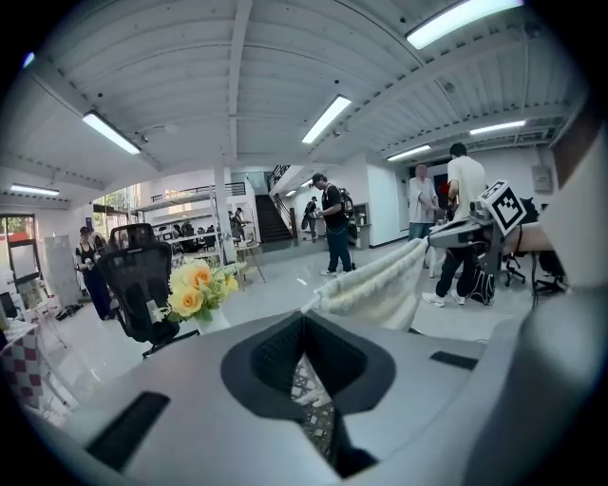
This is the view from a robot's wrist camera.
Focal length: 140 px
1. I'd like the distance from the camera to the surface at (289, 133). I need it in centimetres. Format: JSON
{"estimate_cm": 256.1}
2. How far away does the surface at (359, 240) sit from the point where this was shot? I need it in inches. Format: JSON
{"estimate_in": 153.1}
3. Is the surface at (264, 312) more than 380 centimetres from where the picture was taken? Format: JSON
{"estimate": false}
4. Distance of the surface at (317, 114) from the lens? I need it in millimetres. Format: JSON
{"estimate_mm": 2014}
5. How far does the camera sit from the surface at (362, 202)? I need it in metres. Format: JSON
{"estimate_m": 3.927}
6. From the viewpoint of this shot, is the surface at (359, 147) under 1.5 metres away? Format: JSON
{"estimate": false}
